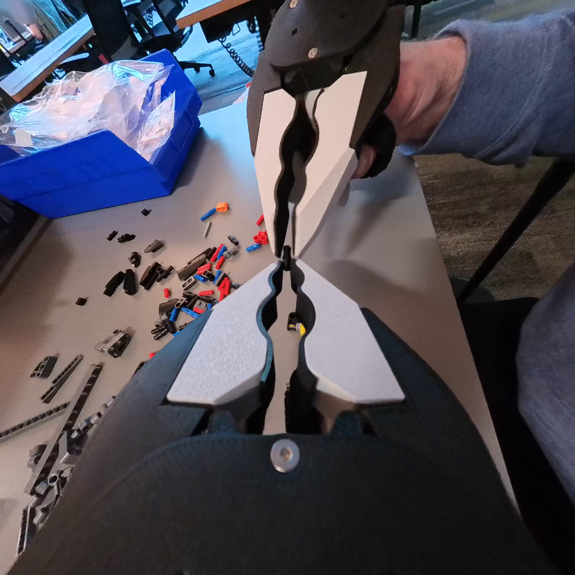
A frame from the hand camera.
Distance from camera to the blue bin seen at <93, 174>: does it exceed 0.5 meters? No.
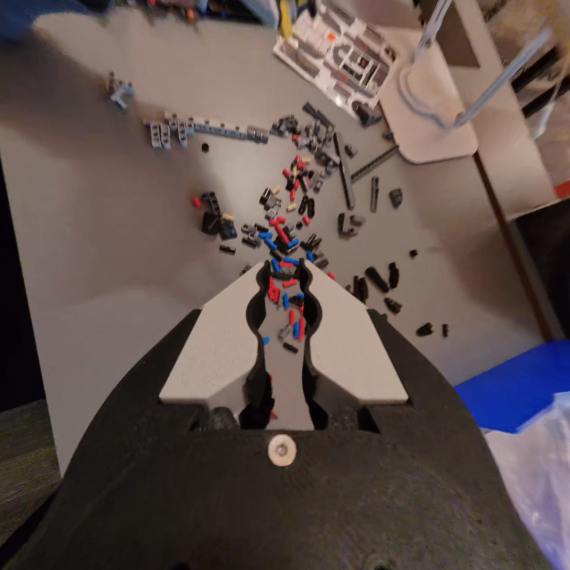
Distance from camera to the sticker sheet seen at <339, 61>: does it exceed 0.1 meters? Yes.
